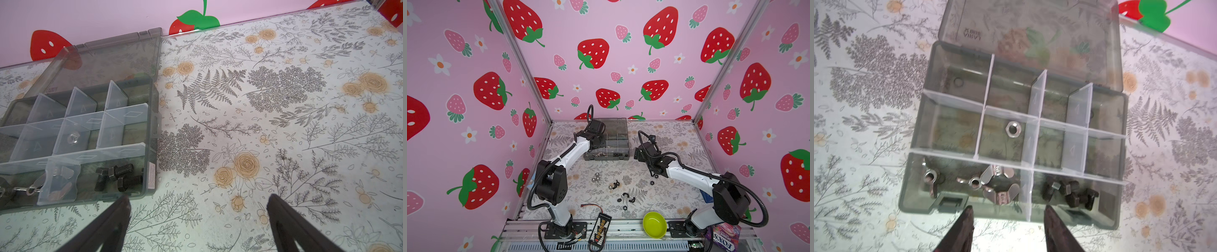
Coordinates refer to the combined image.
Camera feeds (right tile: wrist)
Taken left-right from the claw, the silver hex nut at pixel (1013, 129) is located 0.8cm to the right.
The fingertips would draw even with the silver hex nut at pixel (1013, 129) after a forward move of 15.1cm.
